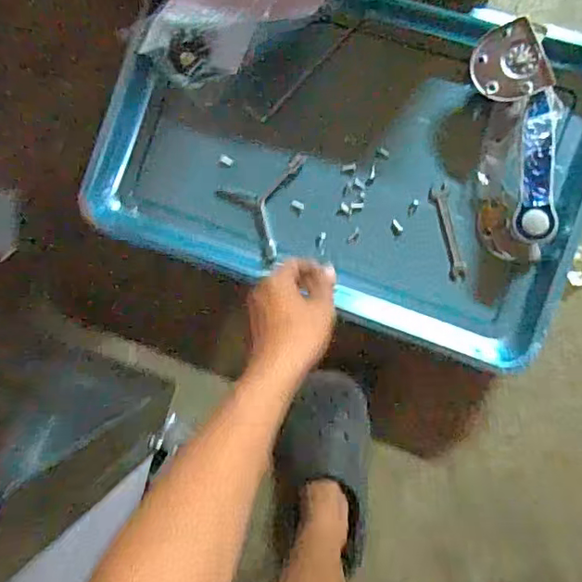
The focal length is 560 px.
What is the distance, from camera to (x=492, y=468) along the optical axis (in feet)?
2.439

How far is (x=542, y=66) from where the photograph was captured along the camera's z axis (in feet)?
1.929

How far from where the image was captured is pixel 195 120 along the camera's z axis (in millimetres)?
701

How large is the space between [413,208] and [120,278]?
382 mm

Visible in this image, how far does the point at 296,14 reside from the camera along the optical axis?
2.133 feet

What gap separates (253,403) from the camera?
424mm

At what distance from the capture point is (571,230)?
24.73 inches

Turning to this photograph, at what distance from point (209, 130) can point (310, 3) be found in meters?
0.196

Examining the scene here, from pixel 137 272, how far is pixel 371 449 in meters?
0.381

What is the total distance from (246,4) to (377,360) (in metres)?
0.471

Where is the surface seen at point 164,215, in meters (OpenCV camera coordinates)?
(-0.164, -0.098, 0.720)

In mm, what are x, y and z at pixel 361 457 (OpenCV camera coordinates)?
(90, 209, 730)

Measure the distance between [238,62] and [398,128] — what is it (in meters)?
0.215

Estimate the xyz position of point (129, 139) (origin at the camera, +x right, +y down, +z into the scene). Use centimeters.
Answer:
(-20.8, -19.6, 71.0)

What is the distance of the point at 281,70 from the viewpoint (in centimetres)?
67.6

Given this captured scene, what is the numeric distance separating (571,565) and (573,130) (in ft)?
1.851

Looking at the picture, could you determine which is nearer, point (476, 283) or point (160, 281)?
point (476, 283)

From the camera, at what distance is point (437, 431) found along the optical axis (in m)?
0.747

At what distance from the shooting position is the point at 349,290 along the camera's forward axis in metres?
0.698

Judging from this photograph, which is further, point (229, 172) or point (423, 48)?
point (229, 172)

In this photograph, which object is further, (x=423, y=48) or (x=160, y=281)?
(x=160, y=281)
